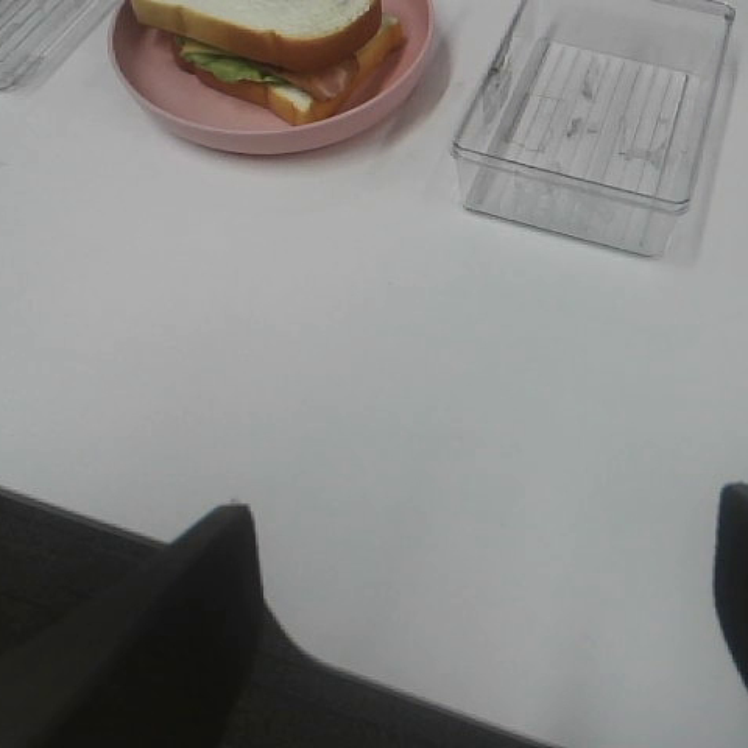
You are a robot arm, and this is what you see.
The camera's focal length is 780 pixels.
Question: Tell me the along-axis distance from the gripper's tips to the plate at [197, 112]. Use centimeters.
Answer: 40.2 cm

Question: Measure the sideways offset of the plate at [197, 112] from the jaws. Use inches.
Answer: Left by 6.4 in

